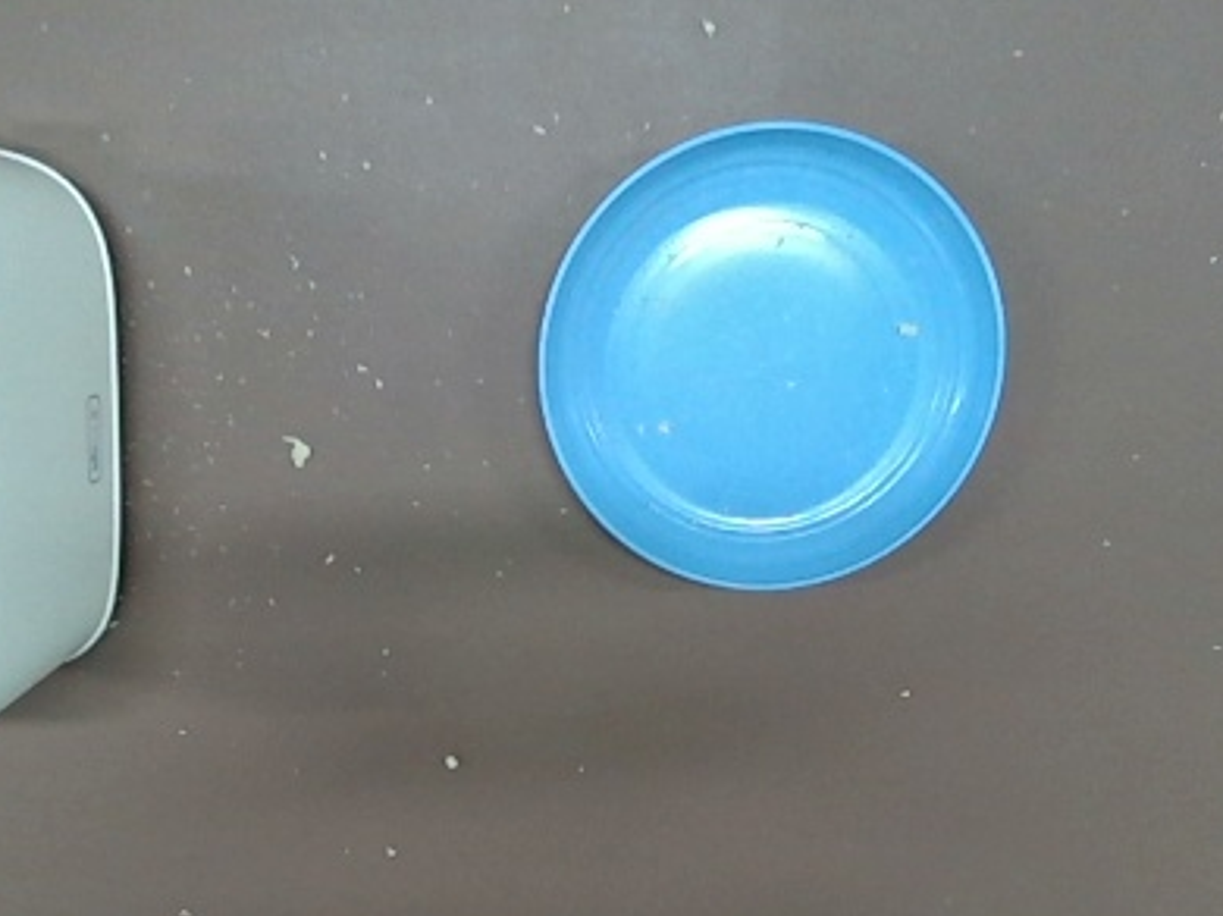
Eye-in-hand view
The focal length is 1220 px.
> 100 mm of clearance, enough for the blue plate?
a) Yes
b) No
b) No
